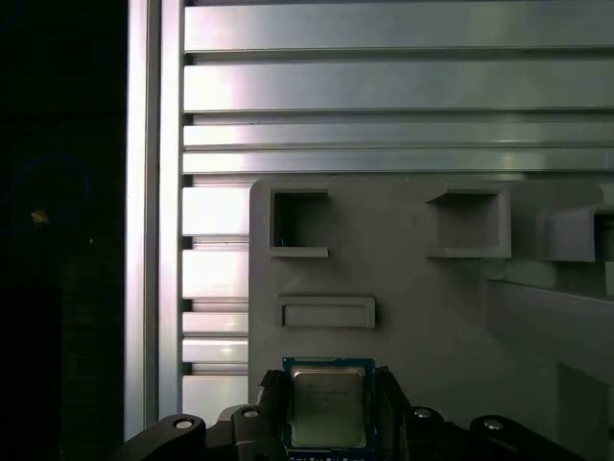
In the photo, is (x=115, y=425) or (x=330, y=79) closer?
(x=330, y=79)

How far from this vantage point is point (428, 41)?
0.24 m

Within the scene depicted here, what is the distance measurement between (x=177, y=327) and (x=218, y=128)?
0.427 ft

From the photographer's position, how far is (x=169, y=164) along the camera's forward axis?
0.804 ft

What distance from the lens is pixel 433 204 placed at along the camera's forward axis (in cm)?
23.3

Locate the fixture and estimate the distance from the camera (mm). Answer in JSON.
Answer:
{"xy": [432, 317], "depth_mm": 230}

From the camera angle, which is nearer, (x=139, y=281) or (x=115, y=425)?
(x=139, y=281)

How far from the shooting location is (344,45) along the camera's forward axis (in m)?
0.24

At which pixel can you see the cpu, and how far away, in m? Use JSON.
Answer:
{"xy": [329, 408], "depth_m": 0.146}

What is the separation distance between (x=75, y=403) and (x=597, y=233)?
130.7 cm

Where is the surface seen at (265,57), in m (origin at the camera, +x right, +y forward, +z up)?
(-0.028, 0.250, 0.118)

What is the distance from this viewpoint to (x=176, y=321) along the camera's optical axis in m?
0.24

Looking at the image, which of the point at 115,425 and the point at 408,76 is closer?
the point at 408,76

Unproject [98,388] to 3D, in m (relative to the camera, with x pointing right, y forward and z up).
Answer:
(-0.607, 1.090, -0.445)

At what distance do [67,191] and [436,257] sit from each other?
3.938 ft

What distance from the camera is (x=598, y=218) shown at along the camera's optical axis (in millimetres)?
205

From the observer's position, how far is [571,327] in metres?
0.15

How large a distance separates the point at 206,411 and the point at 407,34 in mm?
274

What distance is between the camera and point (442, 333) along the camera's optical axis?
230 mm
